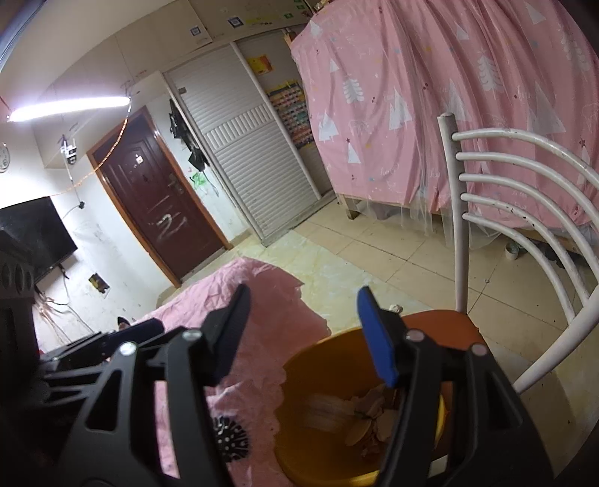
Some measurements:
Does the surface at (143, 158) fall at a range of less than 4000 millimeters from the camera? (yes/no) yes
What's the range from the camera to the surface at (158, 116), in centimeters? 195.2 centimeters
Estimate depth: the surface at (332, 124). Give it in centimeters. 143.6 centimeters
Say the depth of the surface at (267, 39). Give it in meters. 1.744 meters
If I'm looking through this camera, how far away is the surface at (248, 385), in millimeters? 202 millimeters
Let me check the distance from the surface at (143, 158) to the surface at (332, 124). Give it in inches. 84.0 inches
